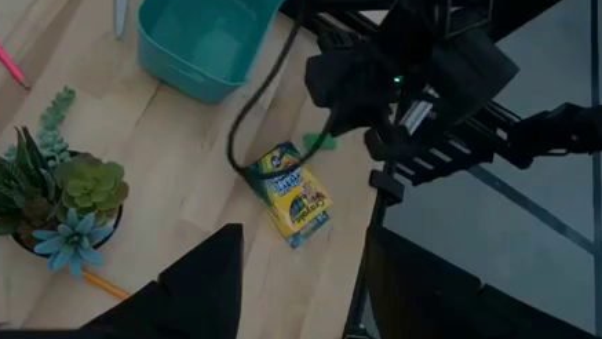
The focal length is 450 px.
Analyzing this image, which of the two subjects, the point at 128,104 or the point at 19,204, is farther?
the point at 128,104

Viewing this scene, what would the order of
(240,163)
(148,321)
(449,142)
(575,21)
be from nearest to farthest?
(148,321) < (240,163) < (449,142) < (575,21)

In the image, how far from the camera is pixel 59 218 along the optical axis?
0.359 meters

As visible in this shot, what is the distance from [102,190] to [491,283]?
77.34 inches

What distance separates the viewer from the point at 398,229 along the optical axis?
185.0 centimetres

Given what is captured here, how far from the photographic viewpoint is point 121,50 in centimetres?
52.9

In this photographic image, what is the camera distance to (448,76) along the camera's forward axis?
41.6 cm

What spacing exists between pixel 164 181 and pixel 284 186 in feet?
0.473

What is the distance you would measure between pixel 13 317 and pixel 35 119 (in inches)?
7.96

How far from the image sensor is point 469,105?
0.417 m

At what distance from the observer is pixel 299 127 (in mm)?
623

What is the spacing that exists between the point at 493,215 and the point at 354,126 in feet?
6.120

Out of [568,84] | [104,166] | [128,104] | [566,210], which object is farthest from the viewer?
[568,84]

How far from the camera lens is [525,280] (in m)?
2.116

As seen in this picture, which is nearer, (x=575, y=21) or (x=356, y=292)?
(x=356, y=292)

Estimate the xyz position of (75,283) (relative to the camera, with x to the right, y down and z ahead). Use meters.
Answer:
(-0.225, 0.113, 0.427)

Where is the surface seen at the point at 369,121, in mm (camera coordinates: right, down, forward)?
(75, -52, 499)

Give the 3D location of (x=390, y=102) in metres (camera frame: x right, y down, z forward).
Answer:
(0.096, -0.072, 0.491)

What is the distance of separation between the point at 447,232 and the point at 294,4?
5.084ft

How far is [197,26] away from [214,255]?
1.833 ft

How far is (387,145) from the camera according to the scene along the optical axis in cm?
48.0

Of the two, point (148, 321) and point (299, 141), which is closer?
point (148, 321)

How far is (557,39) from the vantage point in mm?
2957
